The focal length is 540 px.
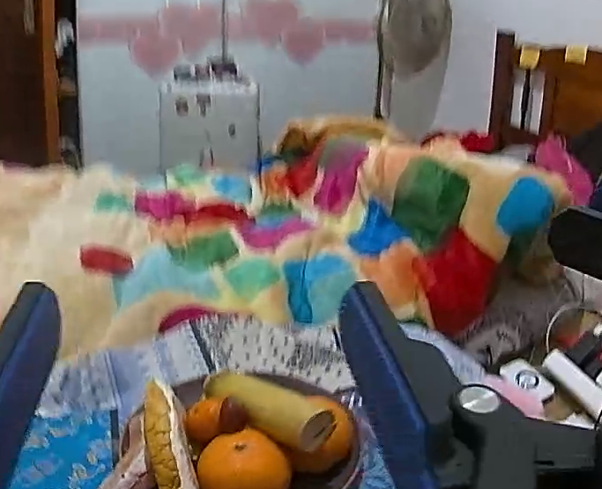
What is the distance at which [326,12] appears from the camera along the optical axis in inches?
88.23

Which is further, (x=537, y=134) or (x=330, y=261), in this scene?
(x=537, y=134)

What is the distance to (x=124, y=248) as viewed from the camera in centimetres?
86.0

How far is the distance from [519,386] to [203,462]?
2.006ft

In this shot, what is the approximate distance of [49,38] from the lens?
182.9 cm

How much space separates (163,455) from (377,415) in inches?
10.92

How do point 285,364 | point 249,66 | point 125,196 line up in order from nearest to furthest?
point 285,364 < point 125,196 < point 249,66

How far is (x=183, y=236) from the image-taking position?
0.949m

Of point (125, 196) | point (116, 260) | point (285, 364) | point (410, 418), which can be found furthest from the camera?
point (125, 196)

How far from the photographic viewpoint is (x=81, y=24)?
1.895 m

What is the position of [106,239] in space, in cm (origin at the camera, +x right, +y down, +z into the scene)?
(-31.9, -0.4, 85.6)

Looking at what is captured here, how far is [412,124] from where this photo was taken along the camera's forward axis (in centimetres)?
238.8

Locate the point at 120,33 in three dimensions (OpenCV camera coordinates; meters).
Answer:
(-0.713, -0.842, 1.963)

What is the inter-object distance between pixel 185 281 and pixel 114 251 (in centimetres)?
16.4

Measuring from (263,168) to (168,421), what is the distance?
105.8 centimetres

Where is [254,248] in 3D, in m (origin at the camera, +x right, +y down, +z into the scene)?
(-0.076, 0.006, 0.888)

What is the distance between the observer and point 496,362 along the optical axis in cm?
86.1

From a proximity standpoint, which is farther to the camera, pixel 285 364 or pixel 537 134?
pixel 537 134

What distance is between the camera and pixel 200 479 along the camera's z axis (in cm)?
35.5

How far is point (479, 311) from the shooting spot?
815 millimetres

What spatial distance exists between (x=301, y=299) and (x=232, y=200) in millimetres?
482

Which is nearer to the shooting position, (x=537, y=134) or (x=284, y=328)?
(x=284, y=328)

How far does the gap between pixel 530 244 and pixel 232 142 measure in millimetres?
1303
